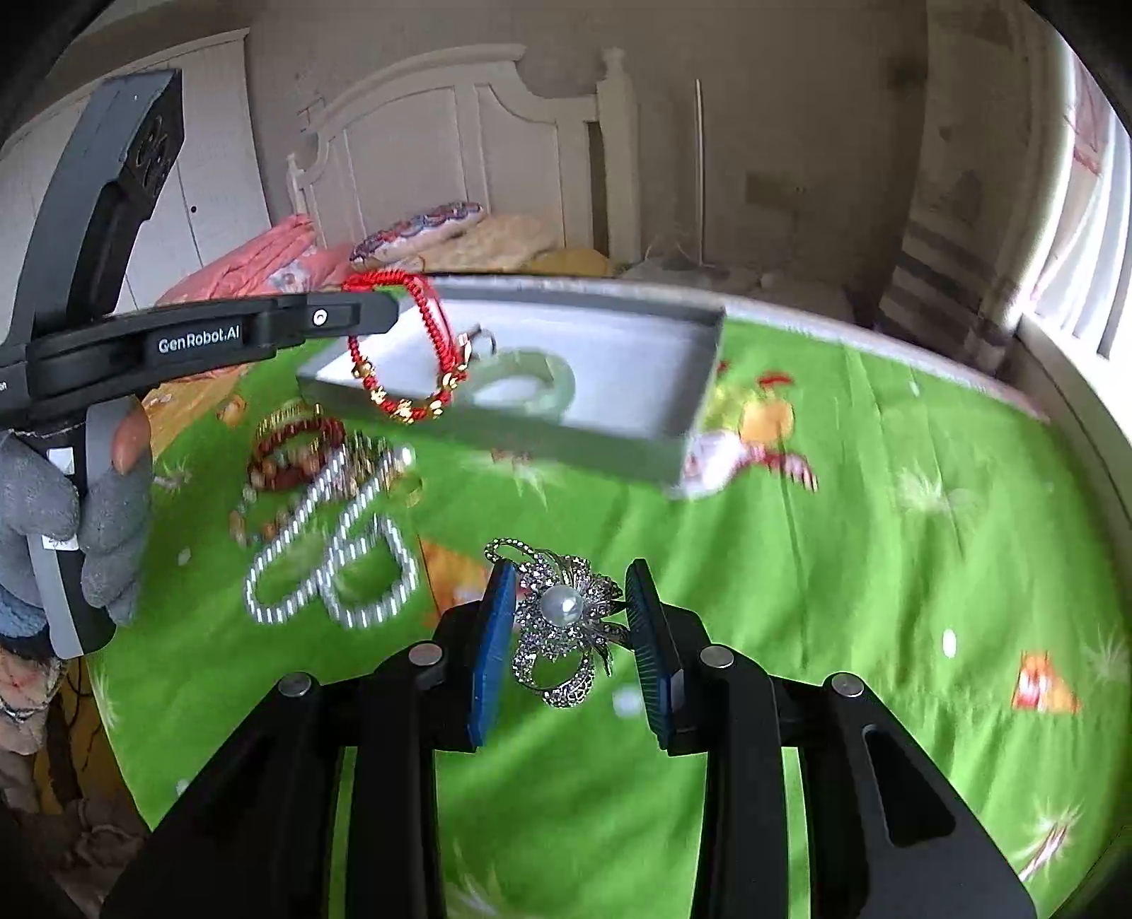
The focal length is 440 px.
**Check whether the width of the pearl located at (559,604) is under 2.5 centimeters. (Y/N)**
Y

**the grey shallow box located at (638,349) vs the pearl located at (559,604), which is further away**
the grey shallow box

